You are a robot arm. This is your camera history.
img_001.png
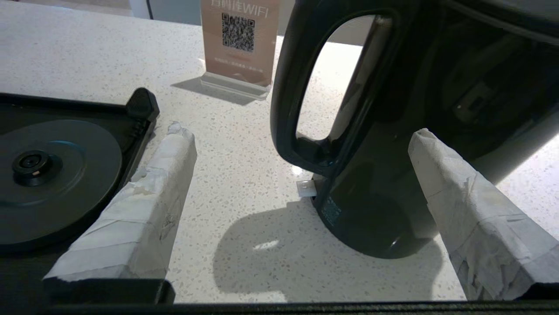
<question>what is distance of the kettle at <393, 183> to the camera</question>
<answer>Estimated at 19.9cm.</answer>
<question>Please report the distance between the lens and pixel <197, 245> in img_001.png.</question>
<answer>About 26.1cm from the camera.</answer>
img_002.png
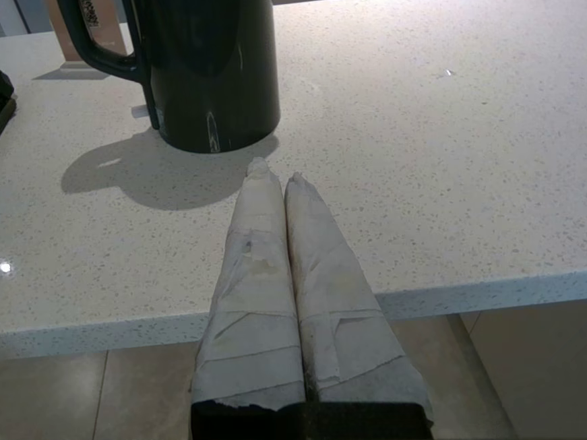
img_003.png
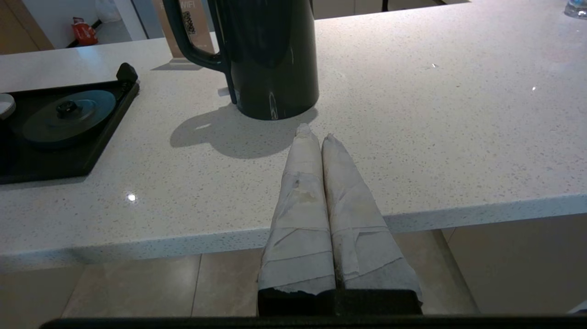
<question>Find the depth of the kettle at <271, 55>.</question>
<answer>38.2cm from the camera.</answer>
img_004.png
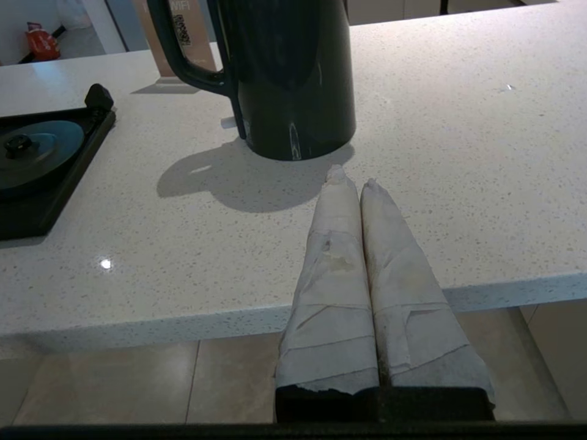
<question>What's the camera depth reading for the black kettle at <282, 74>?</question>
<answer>I'd say 38.5cm.</answer>
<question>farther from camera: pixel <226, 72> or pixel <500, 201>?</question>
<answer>That would be pixel <226, 72>.</answer>
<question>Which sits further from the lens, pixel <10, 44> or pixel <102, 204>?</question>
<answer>The farther one is pixel <10, 44>.</answer>
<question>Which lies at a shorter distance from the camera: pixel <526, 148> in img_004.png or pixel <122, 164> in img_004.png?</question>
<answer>pixel <526, 148> in img_004.png</answer>
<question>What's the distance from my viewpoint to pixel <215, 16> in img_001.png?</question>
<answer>Looks like 34.9cm.</answer>
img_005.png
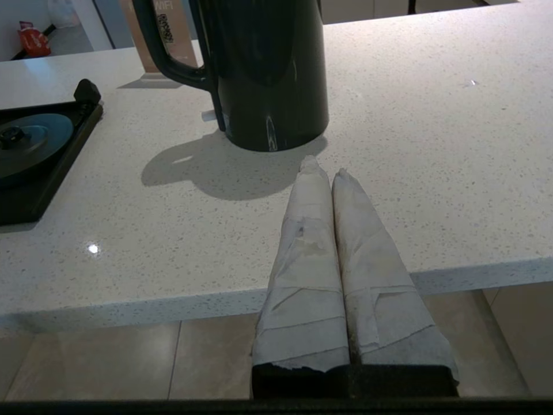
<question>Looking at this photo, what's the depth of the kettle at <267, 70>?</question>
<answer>It's 38.5cm away.</answer>
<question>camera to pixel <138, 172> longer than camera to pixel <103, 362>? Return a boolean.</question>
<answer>False</answer>
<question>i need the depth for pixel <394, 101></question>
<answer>I'd say 49.4cm.</answer>
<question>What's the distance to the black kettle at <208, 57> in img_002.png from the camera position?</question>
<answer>The depth is 37.7cm.</answer>
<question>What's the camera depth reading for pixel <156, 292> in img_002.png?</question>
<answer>32.0cm from the camera.</answer>
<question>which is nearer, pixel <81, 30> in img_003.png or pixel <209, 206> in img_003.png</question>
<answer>Pretty sure it's pixel <209, 206> in img_003.png.</answer>
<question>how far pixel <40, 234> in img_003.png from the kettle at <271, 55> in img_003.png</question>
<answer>Close to 34.8cm.</answer>
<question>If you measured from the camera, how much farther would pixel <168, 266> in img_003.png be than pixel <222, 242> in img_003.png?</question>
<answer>Around 87.8cm deeper.</answer>
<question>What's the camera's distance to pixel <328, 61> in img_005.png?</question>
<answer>Somewhere near 60.3cm.</answer>
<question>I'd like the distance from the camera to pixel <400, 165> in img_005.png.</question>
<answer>I'd say 40.0cm.</answer>
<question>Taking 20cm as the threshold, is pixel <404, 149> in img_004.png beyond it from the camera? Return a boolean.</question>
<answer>True</answer>
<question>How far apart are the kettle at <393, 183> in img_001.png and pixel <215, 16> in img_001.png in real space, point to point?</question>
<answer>Best guess: 29.7cm.</answer>
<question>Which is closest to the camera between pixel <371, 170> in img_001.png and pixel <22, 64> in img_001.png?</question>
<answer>Pixel <371, 170> in img_001.png is nearer.</answer>
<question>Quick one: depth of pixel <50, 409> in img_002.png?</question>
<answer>About 105.5cm.</answer>
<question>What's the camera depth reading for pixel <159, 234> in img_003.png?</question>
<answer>Maybe 31.9cm.</answer>
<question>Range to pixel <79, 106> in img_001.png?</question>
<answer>I'd estimate 33.5cm.</answer>
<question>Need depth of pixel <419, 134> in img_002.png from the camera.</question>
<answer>Roughly 45.6cm from the viewpoint.</answer>
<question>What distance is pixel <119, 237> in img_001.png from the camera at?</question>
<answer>7.0cm.</answer>
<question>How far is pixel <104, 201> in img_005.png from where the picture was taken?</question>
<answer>Pixel <104, 201> in img_005.png sits about 42.1cm away.</answer>
